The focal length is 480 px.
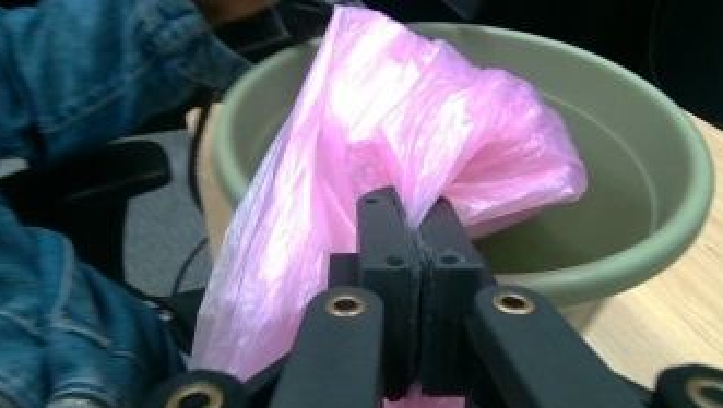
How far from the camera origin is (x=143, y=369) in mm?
304

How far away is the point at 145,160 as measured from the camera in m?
0.507

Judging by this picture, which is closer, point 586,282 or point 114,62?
point 586,282

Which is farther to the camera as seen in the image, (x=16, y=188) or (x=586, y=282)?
(x=16, y=188)

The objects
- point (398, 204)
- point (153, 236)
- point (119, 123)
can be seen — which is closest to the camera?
point (398, 204)

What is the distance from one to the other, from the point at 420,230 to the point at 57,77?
15.00 inches

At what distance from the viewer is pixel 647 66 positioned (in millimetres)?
1541

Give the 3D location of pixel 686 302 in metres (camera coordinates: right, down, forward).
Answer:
(0.260, 0.078, 0.378)

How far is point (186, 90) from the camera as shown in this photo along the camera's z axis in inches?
14.50

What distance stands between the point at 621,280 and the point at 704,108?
177.0 cm

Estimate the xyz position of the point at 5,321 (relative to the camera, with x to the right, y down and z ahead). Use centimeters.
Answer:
(-20.2, 6.7, 26.8)

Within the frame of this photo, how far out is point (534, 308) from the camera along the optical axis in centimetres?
7.0

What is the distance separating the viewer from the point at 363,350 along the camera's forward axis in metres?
0.062

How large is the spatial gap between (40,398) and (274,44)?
260 mm

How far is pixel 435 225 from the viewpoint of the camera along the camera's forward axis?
9.6 cm

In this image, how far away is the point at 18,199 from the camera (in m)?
0.442

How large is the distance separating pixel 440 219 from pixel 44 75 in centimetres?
38.7

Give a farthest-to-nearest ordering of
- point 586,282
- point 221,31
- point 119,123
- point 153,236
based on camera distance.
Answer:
point 153,236 → point 119,123 → point 221,31 → point 586,282

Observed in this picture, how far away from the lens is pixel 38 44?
360 millimetres

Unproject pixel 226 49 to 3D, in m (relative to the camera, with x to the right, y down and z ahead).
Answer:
(-0.097, -0.111, 0.335)

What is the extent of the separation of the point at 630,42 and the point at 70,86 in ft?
5.398

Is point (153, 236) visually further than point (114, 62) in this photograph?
Yes
